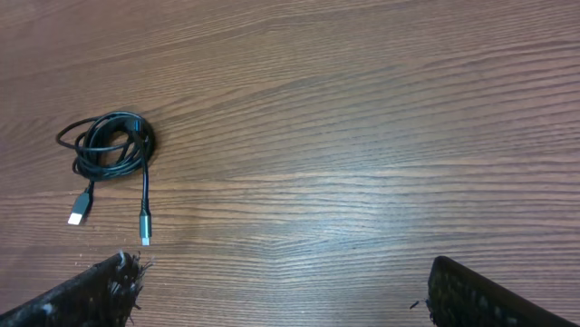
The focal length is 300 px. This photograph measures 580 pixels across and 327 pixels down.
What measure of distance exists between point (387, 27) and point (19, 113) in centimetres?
57.5

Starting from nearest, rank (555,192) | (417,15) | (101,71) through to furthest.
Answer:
(555,192), (417,15), (101,71)

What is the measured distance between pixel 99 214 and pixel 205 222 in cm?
15.3

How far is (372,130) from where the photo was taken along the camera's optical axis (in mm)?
324

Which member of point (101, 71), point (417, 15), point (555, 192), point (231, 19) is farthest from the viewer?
point (101, 71)

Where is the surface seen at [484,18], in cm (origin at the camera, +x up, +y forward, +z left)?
(16.3, 33.1, -22.5)

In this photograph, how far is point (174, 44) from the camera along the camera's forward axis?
434 mm

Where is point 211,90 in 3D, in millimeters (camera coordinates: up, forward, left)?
(96, 393, 101)

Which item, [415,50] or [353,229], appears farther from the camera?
[415,50]

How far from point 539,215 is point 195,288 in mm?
346

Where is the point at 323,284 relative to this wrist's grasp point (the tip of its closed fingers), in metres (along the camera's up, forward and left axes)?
(-0.086, 0.196, -0.037)

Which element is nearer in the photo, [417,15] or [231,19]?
[417,15]

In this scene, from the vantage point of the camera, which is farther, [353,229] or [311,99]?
[311,99]

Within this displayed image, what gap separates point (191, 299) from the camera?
0.318 metres

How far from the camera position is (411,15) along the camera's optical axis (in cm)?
35.4

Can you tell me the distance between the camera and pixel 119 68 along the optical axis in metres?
0.448

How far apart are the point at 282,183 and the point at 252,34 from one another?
216 mm

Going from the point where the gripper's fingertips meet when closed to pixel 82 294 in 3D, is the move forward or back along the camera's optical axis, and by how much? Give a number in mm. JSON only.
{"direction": "back", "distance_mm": 24}

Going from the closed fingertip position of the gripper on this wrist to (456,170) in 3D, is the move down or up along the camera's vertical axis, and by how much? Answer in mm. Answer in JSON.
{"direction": "up", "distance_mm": 27}

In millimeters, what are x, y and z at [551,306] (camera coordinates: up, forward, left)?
(-120, 244, -221)

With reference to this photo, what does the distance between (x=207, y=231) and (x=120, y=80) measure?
277mm

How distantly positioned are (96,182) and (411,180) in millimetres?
397

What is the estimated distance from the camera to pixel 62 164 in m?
0.418

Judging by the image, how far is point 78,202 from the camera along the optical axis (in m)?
0.378

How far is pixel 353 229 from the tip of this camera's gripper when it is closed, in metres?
0.218

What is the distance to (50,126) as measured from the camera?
17.58 inches

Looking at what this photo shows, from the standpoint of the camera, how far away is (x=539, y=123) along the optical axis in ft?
0.939
